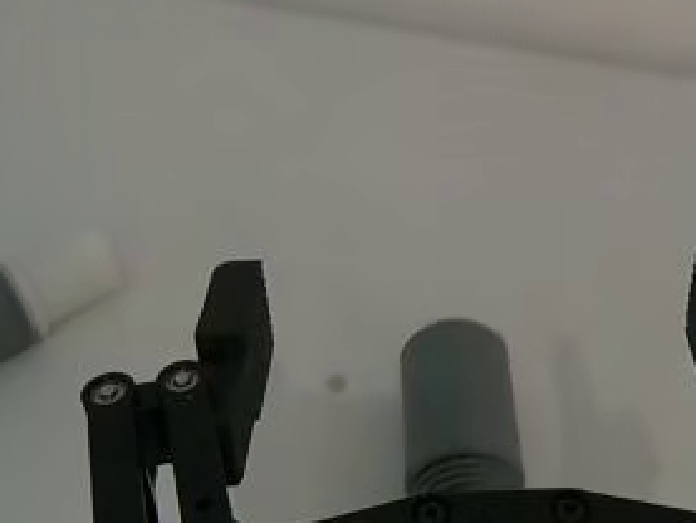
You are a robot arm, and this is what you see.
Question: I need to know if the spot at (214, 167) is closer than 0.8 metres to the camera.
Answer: yes

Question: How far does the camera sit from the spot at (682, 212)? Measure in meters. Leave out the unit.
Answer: 0.406

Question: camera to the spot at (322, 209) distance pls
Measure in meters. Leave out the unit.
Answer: 0.408

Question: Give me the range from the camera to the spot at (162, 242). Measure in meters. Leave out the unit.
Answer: 0.392

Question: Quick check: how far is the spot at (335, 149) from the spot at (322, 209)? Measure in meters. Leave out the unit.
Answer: 0.040

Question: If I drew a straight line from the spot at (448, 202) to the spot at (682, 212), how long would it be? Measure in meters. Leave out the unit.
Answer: 0.099

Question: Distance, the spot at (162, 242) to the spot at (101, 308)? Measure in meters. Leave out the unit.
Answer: 0.037

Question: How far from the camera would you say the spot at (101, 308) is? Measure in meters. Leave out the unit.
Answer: 0.368

